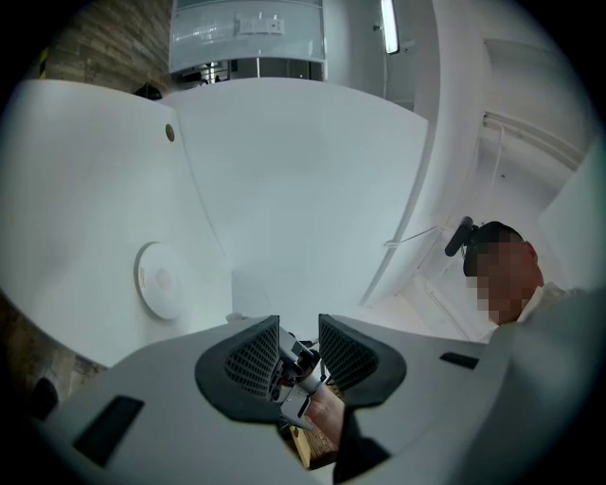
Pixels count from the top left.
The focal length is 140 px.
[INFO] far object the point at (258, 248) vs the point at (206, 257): The point at (258, 248)
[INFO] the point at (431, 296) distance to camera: 187.1 cm
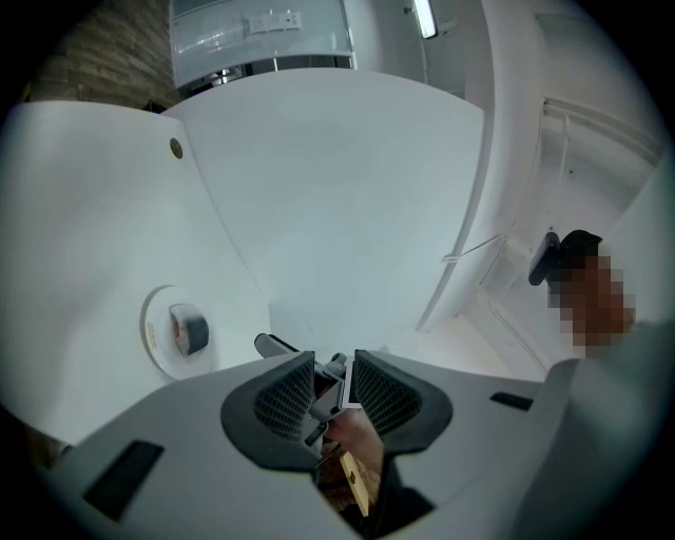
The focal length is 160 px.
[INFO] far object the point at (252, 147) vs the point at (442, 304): The point at (442, 304)
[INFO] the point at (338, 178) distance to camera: 57.3 cm
